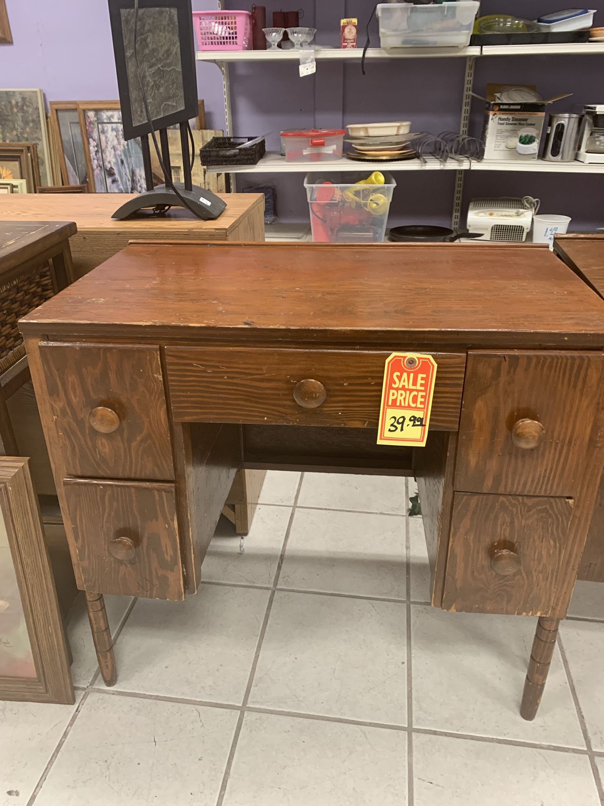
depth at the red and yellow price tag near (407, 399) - 1.6 meters
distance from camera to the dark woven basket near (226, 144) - 3.0 meters
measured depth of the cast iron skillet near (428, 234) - 3.1 meters
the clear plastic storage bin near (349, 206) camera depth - 2.8 meters
